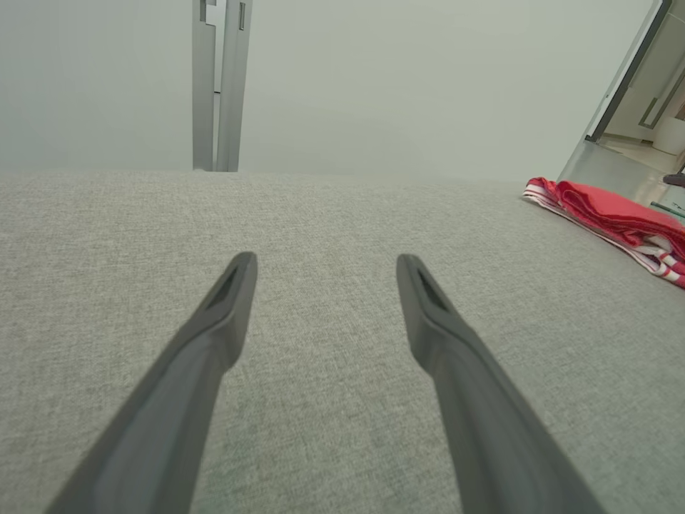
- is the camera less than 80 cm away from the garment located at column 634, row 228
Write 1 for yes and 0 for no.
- 1
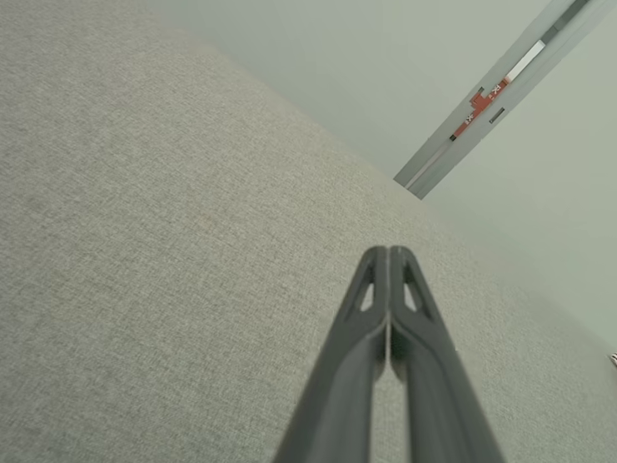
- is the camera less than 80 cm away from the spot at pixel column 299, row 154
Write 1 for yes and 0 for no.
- 1
